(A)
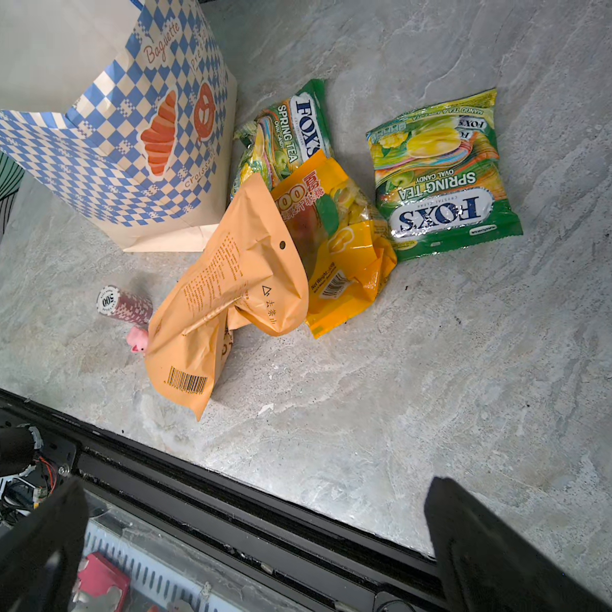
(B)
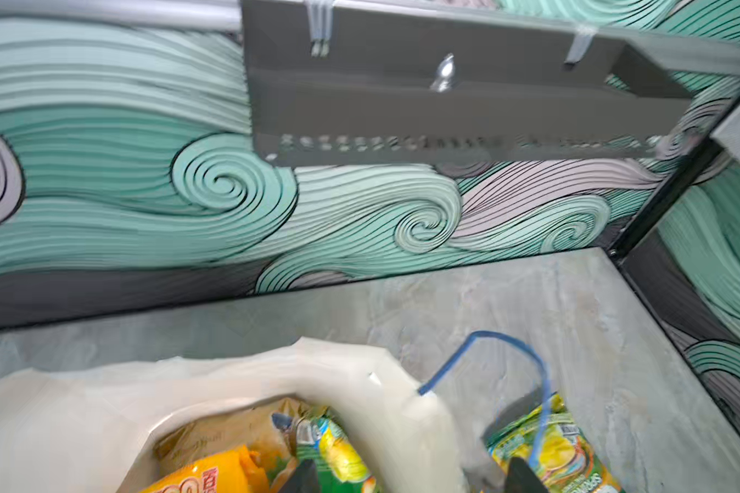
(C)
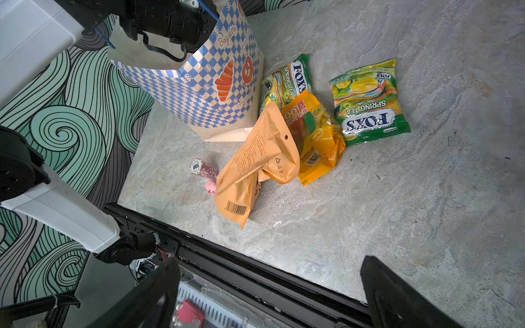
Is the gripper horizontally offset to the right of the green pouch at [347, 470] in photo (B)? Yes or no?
Yes
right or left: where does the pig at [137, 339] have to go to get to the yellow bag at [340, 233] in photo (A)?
Right
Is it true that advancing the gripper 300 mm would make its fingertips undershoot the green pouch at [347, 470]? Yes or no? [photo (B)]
No
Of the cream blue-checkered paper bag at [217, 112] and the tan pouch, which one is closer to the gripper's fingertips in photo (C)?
The tan pouch
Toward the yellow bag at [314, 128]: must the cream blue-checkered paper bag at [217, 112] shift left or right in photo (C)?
Right
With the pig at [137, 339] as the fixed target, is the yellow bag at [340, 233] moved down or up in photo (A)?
Down
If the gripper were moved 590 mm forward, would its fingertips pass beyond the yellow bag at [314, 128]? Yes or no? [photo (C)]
Yes
